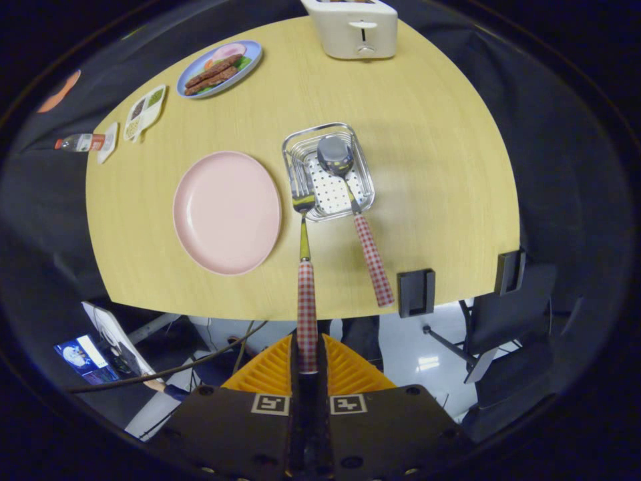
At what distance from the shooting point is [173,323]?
1.160 meters

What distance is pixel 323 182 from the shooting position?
27.3 cm

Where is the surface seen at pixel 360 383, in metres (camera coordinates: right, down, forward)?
(0.019, 0.075, 0.076)

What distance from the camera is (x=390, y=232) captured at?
288 millimetres

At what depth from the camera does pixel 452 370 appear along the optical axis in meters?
1.106

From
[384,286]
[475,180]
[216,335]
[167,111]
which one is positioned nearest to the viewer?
[384,286]

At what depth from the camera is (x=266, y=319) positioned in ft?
1.165

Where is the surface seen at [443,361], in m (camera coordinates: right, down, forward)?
(0.886, 0.974, 1.096)

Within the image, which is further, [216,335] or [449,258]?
[216,335]

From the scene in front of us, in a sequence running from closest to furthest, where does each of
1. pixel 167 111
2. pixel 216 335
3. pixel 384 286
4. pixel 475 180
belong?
pixel 384 286, pixel 475 180, pixel 167 111, pixel 216 335

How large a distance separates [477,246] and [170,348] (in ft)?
5.738

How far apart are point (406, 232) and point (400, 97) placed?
0.239 m

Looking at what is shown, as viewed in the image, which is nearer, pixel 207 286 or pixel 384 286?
pixel 384 286

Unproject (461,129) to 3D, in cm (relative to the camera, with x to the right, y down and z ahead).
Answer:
(21.8, -19.6, 23.1)

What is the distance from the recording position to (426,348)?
1093 millimetres

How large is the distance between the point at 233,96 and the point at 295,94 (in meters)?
0.121

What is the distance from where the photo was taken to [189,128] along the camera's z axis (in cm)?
30.0

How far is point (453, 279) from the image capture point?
0.286 meters

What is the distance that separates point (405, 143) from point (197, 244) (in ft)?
1.237

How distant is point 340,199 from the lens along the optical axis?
276 mm

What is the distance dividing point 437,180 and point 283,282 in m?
0.293

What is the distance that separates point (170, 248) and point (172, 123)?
31.0 cm

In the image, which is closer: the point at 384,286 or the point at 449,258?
the point at 384,286
